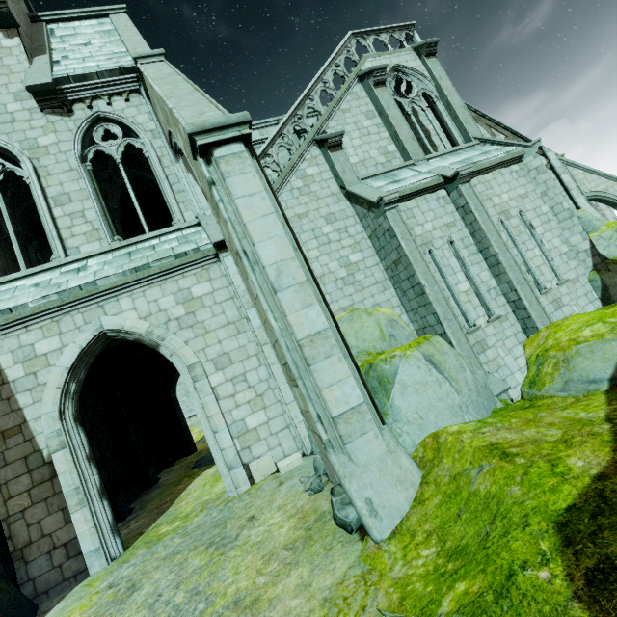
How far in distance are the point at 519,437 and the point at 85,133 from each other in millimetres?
12688

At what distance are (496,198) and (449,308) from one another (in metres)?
5.36

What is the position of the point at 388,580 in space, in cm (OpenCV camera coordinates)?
(74, 249, 282)

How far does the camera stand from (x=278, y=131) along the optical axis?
11.3 meters

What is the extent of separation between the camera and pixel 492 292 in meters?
10.5

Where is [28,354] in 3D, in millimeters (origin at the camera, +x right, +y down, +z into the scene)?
(-6408, 1048, 7059)

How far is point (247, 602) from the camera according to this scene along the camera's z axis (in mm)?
3449

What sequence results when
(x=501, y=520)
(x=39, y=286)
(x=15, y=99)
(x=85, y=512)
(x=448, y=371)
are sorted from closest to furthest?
(x=501, y=520), (x=448, y=371), (x=85, y=512), (x=39, y=286), (x=15, y=99)

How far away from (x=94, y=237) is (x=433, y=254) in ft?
34.0

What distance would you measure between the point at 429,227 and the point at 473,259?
6.27ft

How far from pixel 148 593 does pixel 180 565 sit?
1.69 feet

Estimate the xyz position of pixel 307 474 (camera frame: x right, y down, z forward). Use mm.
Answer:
(-30, 3418, 6340)

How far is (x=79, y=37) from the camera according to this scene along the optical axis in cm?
1170

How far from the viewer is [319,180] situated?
11.3m

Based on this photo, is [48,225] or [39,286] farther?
[48,225]

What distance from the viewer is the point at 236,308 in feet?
27.1

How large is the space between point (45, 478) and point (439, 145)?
20118mm

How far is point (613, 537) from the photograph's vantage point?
183cm

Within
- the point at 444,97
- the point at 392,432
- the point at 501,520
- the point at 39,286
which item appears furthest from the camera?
the point at 444,97

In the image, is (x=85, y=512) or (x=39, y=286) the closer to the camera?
(x=85, y=512)

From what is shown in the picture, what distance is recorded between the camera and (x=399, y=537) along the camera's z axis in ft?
10.6

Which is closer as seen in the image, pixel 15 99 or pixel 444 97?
pixel 15 99

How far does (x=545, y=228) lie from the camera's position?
459 inches
